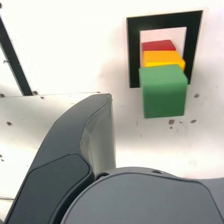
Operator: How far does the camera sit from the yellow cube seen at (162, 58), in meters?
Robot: Looks like 0.20 meters.
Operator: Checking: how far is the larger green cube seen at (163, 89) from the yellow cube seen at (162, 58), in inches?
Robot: About 2 inches.
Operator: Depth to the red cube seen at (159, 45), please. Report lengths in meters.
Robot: 0.24 meters from the camera.
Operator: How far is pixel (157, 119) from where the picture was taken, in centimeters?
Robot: 34 centimeters.
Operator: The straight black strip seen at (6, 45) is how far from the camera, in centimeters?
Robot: It's 27 centimeters away.
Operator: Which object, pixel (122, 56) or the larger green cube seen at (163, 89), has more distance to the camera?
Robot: Pixel (122, 56) is deeper.
